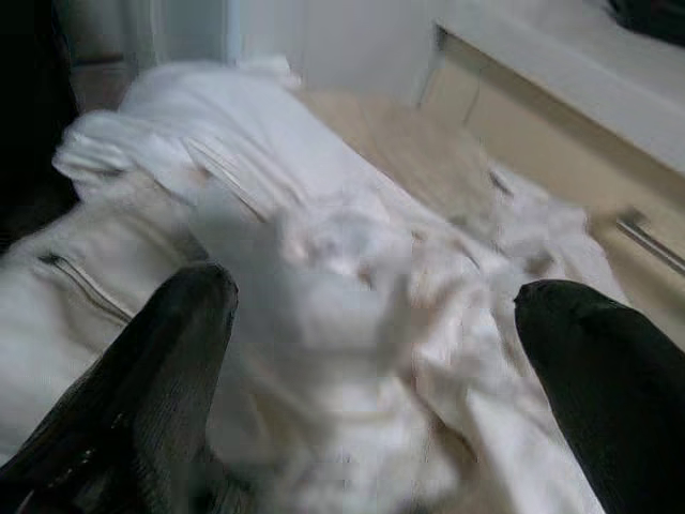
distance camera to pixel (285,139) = 28 cm.
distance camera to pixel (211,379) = 9 cm.
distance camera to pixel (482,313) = 20 cm.
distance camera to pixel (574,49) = 35 cm.
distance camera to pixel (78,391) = 6 cm.
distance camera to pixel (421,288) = 18 cm.
